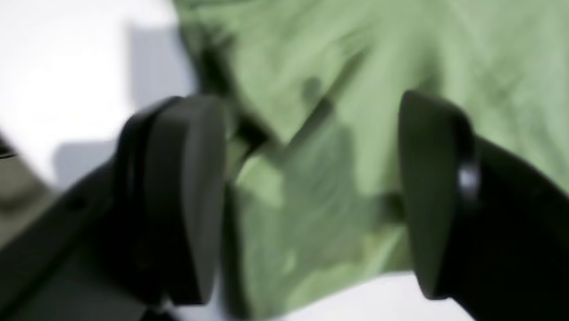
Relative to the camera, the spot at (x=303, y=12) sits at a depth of 20.9cm.
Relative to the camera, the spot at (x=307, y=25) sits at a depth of 21.0cm.
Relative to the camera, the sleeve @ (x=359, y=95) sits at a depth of 22.5cm.
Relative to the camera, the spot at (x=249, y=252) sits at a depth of 21.7cm.
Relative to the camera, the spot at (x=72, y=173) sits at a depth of 19.5cm.
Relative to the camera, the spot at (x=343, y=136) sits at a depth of 22.7cm.
